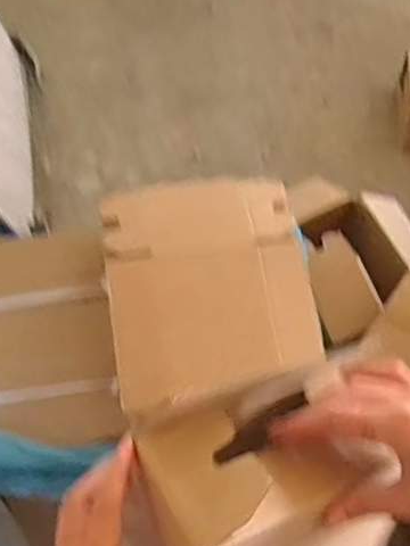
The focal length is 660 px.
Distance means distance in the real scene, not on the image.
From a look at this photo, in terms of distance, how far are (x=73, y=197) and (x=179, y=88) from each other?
13.12 inches

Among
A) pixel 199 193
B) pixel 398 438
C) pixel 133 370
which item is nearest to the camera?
pixel 398 438

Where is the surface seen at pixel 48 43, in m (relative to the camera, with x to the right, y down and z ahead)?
(-0.327, -0.470, 1.570)

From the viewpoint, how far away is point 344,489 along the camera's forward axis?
353mm

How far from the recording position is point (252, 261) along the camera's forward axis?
2.307 ft

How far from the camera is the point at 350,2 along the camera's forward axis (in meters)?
1.654

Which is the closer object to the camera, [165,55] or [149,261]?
[149,261]

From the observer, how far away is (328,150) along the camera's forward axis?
4.784 feet

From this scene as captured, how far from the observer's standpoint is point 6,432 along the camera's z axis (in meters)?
0.717

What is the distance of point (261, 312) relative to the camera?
67.4 cm

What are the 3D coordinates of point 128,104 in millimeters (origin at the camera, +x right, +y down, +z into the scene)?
(-154, -337, 1491)

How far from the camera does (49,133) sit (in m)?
1.486

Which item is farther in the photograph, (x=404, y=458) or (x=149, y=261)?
(x=149, y=261)

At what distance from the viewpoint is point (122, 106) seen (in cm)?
149.2

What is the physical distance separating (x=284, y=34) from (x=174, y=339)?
3.653ft

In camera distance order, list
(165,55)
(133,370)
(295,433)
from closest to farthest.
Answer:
1. (295,433)
2. (133,370)
3. (165,55)

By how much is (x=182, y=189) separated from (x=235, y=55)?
0.854 metres

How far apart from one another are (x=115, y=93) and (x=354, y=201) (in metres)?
0.650

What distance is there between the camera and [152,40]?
5.081ft

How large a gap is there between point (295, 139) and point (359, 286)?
0.589m

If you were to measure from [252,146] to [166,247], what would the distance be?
78.0 cm

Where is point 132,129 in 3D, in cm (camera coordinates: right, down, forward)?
(-14.3, -28.2, 146.1)

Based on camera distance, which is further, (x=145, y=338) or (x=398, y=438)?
(x=145, y=338)
